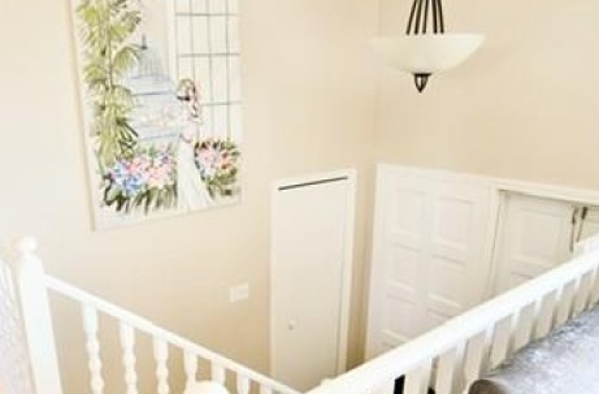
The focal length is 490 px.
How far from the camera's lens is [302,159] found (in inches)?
141

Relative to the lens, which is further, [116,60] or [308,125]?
[308,125]

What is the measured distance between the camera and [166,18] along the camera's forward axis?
270 cm

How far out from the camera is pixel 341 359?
4243mm

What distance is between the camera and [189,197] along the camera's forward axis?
2.95 meters

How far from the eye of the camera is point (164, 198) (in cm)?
285

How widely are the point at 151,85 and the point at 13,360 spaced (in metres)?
1.60

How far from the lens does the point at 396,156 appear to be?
394cm

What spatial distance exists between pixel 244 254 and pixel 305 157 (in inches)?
32.3

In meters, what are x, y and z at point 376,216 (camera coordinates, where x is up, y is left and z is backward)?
(-0.17, -0.58, -4.09)

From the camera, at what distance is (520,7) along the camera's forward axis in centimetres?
322

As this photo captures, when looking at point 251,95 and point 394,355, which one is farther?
point 251,95

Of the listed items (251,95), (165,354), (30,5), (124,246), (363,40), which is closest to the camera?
(165,354)

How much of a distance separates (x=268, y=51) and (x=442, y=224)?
5.68 feet

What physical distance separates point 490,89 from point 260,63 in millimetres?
1457

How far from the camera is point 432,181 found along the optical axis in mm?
3769

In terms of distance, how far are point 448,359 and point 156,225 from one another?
2036 millimetres

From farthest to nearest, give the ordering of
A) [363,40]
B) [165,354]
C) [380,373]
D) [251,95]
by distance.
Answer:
[363,40] > [251,95] > [165,354] > [380,373]

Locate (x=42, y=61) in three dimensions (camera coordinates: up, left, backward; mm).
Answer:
(655, 1247, -2282)

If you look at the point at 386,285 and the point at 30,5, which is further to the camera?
the point at 386,285

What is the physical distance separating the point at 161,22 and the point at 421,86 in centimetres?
143

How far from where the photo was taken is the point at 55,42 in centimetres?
232

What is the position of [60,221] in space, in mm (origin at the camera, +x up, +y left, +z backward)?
(-127, 1264, -2437)
